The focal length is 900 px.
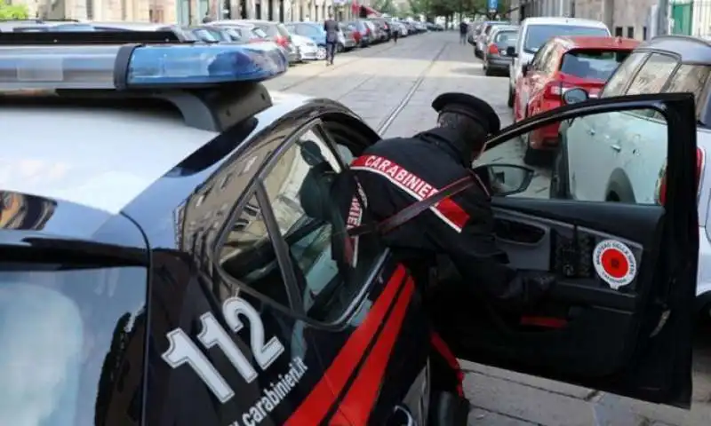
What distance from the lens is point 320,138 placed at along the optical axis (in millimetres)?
2826

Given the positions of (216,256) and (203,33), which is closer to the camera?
(216,256)

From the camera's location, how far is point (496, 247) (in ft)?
10.2

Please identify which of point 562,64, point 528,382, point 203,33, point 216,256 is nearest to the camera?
point 216,256

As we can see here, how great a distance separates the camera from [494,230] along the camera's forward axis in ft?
11.6

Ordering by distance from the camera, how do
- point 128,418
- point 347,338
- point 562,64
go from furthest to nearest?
point 562,64 → point 347,338 → point 128,418

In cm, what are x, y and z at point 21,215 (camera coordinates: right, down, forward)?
(-54, 0, 147)

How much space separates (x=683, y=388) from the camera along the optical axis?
3.26 meters

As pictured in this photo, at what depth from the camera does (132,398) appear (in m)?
1.44

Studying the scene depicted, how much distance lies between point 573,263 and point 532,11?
215 feet

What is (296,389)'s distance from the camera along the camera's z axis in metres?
1.70

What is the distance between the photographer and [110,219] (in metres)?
1.51

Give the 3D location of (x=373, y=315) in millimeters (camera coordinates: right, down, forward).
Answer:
(47, 263, 2312)

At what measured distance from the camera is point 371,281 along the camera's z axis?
2.54m

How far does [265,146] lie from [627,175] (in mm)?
2685

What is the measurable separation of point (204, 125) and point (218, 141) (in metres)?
0.10

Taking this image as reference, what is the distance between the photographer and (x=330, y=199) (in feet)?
9.01

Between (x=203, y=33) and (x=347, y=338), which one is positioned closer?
(x=347, y=338)

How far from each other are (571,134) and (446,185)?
5.71 ft

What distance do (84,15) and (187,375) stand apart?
1383 inches

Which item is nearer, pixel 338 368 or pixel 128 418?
pixel 128 418

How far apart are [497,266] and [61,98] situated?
1.42 m

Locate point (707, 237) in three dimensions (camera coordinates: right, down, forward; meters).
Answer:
(1.65, 0.12, 4.25)
